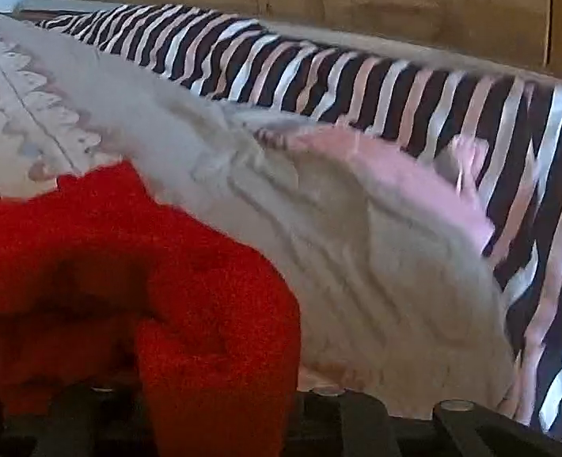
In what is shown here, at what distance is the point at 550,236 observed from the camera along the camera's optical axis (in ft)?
1.216

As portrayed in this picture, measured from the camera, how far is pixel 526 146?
41.9cm

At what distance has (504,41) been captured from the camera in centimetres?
69.4

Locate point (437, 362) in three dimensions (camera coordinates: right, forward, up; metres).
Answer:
(0.071, 0.258, -0.060)

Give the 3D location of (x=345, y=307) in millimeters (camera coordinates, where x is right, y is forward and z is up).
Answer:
(31, 283, -38)

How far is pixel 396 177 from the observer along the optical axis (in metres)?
0.402

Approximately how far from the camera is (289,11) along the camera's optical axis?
90.4cm

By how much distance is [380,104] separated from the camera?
1.674 ft

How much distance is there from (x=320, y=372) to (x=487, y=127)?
0.278 meters

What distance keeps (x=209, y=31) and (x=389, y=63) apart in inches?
9.42

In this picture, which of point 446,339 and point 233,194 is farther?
point 233,194

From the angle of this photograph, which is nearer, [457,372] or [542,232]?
[457,372]

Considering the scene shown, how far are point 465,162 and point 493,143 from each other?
0.096 feet

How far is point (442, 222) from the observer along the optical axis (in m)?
0.324

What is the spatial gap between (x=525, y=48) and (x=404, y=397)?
1.939 feet

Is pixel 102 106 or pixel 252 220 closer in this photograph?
pixel 252 220

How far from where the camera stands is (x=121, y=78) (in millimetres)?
574
